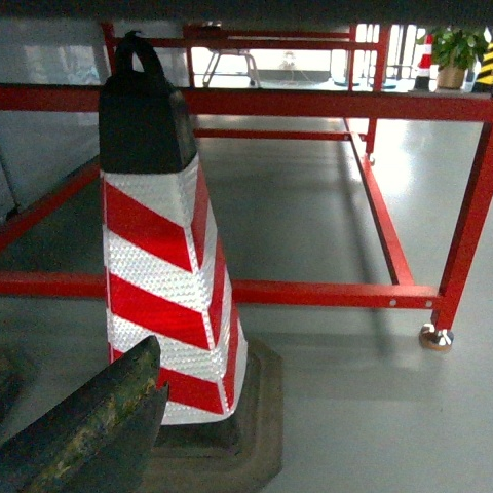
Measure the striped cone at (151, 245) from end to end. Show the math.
Actual size ≈ 52.9 cm
Edge pixels: (110, 78), (196, 422)
Size in the image = √((196 − 110)² + (422 − 78)²) = 355 px
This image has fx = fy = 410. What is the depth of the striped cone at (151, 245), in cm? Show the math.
Distance = focal length × actual size / size in the image = 410 × 52.9 / 355 = 61.1 cm
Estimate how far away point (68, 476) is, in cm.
6.2
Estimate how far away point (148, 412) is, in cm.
8.4
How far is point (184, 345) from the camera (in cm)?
61.9
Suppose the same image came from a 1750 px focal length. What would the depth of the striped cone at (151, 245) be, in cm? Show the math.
Distance = focal length × actual size / size in the image = 1750 × 52.9 / 355 = 260.8 cm
